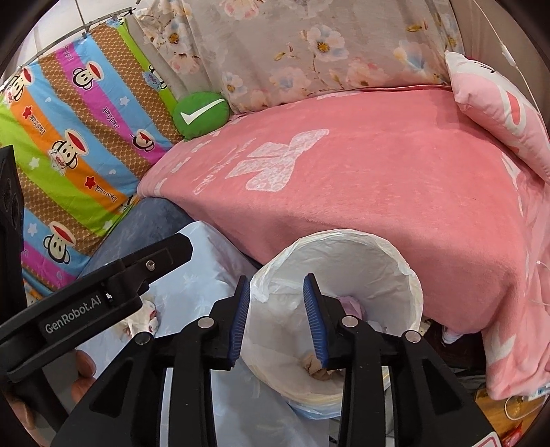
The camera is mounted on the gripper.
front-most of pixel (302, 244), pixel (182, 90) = pixel (302, 244)
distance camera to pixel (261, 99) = 983 mm
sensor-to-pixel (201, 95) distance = 1053 mm
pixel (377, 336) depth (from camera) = 69 mm
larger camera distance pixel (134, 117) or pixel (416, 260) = pixel (134, 117)
